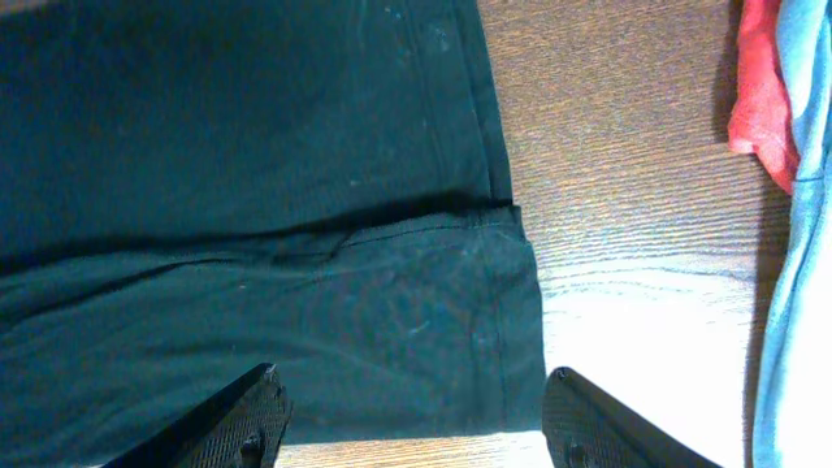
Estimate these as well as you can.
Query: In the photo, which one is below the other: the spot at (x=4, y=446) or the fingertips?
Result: The spot at (x=4, y=446).
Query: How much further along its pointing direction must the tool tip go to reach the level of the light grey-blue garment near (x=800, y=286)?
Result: Roughly 97 mm.
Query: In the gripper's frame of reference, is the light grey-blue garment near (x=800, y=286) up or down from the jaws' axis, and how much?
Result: Down: 33 mm.
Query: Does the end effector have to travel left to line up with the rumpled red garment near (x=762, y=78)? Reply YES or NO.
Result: NO.
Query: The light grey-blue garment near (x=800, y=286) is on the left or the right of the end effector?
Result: Right.
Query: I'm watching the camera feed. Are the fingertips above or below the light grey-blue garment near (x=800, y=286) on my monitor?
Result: Below.
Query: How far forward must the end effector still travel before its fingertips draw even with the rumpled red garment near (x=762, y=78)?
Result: Roughly 125 mm.
